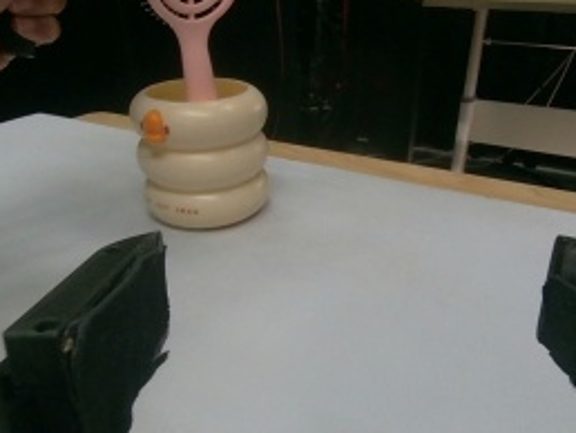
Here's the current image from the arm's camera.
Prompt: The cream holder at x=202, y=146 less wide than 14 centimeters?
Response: yes

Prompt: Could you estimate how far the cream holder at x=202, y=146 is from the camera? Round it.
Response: That's 0.34 meters.

